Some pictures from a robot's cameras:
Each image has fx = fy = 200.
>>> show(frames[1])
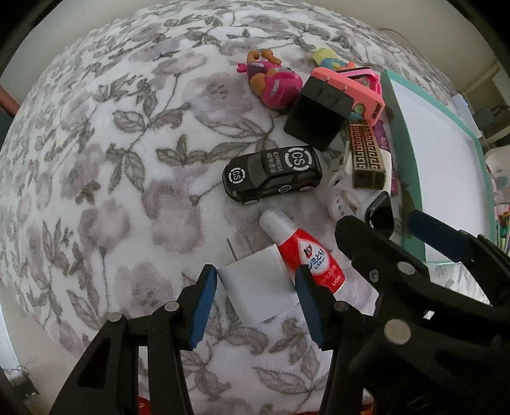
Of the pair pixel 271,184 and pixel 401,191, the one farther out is pixel 401,191.
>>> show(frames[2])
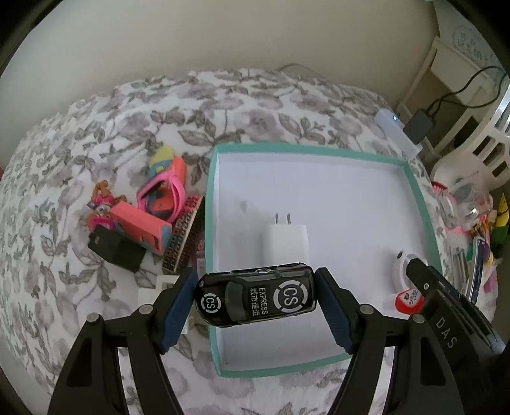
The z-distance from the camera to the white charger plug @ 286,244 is 0.173 metres.
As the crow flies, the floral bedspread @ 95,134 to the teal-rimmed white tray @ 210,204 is 0.309 metres.
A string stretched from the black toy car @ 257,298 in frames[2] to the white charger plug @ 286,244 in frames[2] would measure 0.087 metres.
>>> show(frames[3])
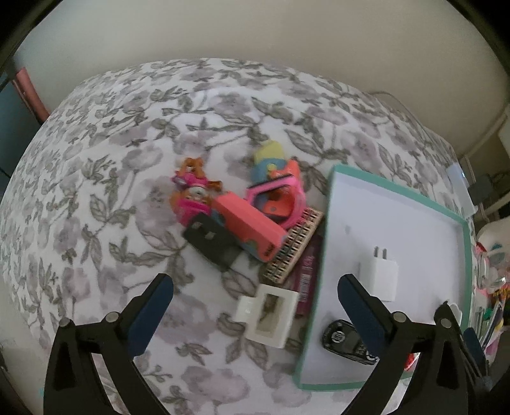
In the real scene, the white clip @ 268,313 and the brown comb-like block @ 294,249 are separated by 0.063 metres, point to point.
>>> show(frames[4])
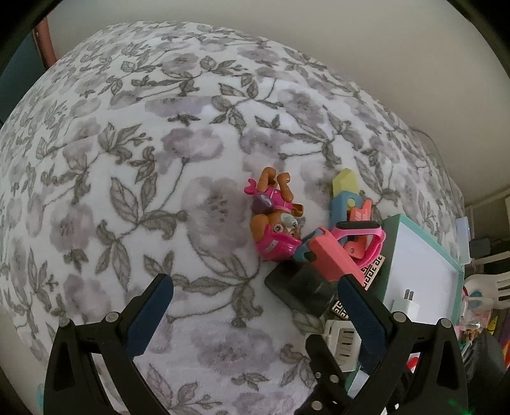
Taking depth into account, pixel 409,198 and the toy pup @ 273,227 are 0.260 metres apart.
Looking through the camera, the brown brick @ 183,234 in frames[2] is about 0.181 metres away.
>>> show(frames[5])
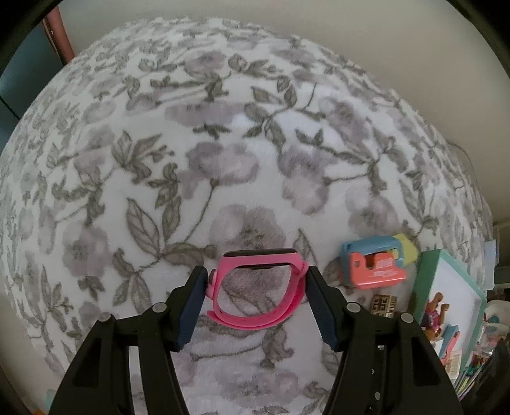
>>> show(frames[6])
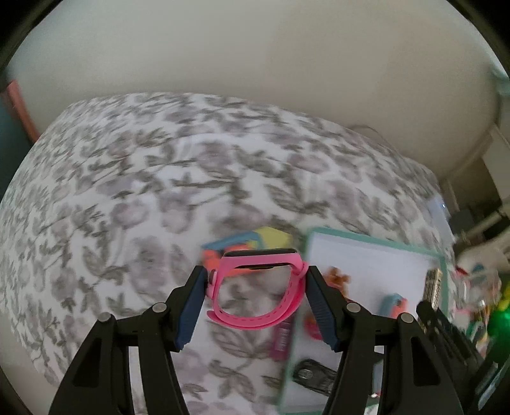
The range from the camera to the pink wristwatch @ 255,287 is 0.223 metres.
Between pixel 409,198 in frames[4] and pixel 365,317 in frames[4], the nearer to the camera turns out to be pixel 365,317 in frames[4].
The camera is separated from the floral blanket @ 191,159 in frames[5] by 0.170 metres.
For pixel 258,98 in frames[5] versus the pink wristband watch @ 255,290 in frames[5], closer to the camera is the pink wristband watch @ 255,290 in frames[5].
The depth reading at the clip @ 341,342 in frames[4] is 0.143 metres.
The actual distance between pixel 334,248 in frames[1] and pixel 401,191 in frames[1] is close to 0.101 metres.
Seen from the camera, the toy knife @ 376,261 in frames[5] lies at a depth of 0.144 metres.
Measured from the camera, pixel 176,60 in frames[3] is 0.356 metres away.
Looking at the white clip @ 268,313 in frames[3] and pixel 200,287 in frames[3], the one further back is pixel 200,287 in frames[3].
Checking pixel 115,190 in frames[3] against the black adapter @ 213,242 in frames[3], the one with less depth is the black adapter @ 213,242 in frames[3].
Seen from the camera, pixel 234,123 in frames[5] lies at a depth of 0.181 metres.
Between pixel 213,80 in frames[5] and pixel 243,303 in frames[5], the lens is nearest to pixel 243,303 in frames[5].
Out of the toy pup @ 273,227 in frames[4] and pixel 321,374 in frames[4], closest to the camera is pixel 321,374 in frames[4].
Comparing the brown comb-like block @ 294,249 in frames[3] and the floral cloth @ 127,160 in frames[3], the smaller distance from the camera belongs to the brown comb-like block.
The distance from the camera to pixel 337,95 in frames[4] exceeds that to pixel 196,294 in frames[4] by 0.110 metres.
